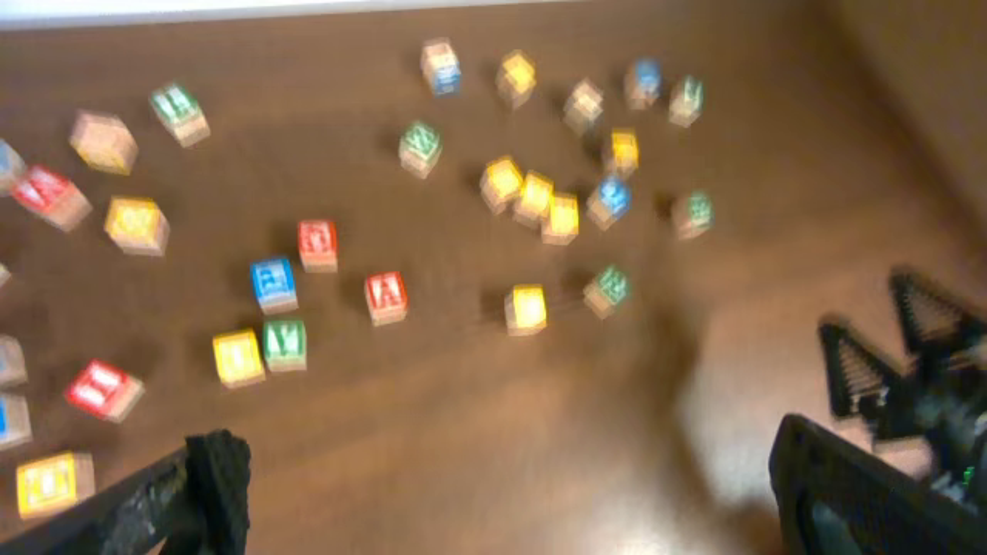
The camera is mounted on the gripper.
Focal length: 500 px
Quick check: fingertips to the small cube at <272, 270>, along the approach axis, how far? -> roughly 31.1 centimetres
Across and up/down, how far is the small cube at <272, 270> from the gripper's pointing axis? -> 18.8 centimetres left and 10.8 centimetres down
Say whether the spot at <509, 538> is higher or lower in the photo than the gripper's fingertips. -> lower
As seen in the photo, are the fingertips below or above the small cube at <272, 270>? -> below
